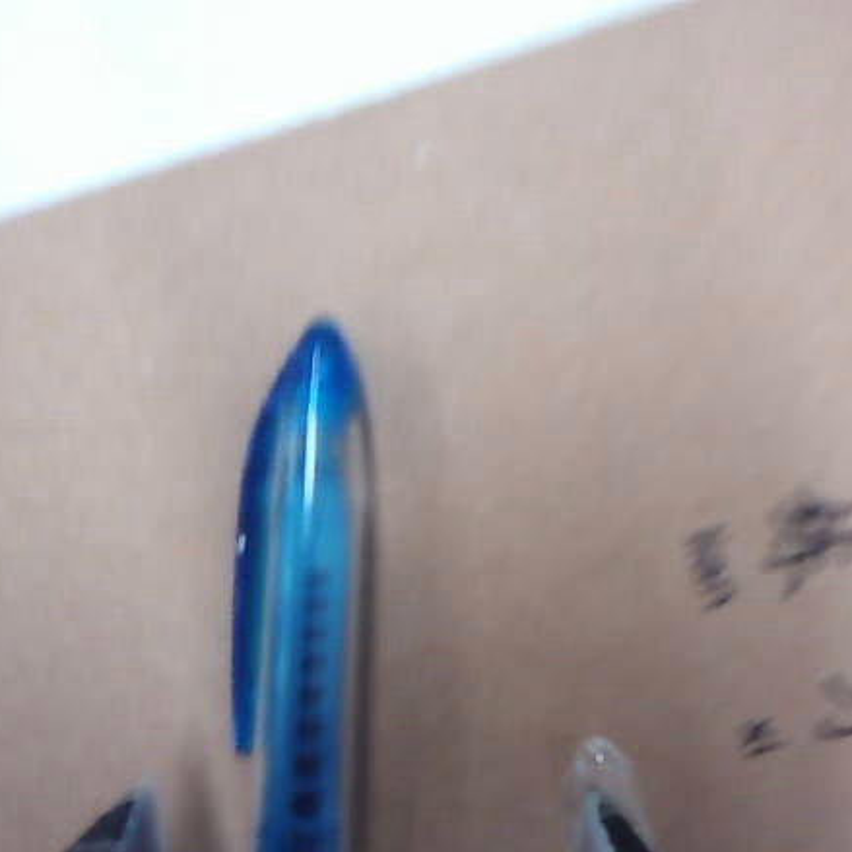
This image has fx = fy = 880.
### how far left right up down to get on the pen at [307, 466]
No need to be exact.
0.01 m left and 0.02 m up to line up with the pen at [307, 466].

### How far must the end effector move forward until its tips are level with the pen at [307, 466]? No need to be exact.
0.03 m.

